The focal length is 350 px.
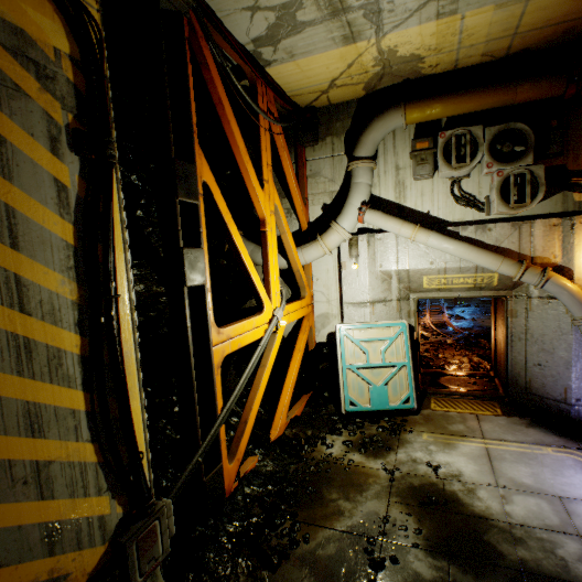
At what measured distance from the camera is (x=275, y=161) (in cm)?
898

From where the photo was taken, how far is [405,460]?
6.04 m

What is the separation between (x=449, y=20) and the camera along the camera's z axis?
18.5ft

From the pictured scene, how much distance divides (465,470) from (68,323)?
602cm

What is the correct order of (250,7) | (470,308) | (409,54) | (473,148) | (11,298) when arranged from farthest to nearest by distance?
(470,308) → (473,148) → (409,54) → (250,7) → (11,298)

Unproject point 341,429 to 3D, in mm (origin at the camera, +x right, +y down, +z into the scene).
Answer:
(1051, 2892, 7291)

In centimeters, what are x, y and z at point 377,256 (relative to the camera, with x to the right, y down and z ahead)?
(200, -79, 813)

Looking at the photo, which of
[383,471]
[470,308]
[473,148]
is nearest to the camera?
[383,471]

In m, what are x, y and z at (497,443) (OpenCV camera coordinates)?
(3.78, 2.79, 6.37)

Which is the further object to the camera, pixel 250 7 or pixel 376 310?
pixel 376 310

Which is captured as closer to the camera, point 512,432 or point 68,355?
point 68,355

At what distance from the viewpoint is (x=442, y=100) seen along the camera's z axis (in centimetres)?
701

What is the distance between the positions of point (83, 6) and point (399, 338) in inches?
288

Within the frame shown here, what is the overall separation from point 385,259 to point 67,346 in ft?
21.8

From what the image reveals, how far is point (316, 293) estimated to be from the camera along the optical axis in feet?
29.7

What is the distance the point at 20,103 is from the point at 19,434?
2.42m

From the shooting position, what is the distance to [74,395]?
2928mm

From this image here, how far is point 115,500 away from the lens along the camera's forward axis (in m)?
3.26

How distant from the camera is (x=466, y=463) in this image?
5830mm

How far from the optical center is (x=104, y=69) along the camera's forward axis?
3203 millimetres

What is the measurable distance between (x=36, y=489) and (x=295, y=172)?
8.00m

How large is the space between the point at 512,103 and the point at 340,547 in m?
8.02

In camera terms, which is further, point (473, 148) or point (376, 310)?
point (376, 310)
